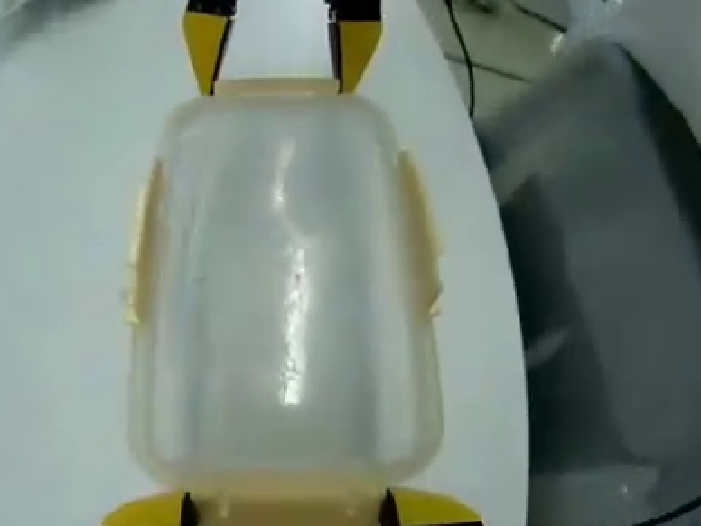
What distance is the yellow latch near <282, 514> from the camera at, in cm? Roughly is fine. Roughly 10 centimetres.
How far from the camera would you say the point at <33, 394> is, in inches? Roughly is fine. Around 7 inches.
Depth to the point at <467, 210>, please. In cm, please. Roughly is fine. About 31 centimetres.
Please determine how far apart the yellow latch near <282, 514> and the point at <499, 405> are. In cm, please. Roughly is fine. That's roughly 19 centimetres.
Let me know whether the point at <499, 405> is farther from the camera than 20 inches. No
